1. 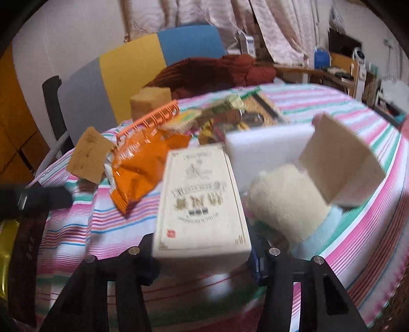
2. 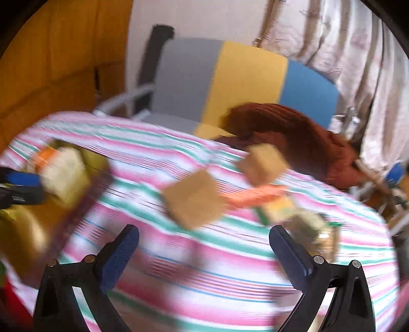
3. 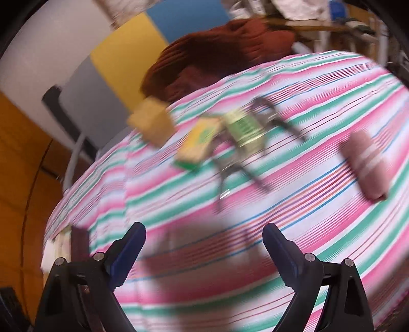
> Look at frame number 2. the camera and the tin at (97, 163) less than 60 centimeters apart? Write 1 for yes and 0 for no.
1
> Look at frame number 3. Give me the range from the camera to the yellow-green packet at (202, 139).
Around 23.2 centimeters.
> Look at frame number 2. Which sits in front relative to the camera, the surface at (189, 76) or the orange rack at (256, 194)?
That's the orange rack at (256, 194).
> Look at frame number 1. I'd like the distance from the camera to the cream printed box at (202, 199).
9.6 centimeters, roughly.
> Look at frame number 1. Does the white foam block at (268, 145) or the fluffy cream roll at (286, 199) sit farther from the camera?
I think the white foam block.
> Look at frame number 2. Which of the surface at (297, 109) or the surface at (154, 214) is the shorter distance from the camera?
Going with the surface at (154, 214).
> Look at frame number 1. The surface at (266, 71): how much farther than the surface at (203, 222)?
Just about 40.3 centimeters.
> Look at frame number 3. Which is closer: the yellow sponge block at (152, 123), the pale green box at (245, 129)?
That's the pale green box.
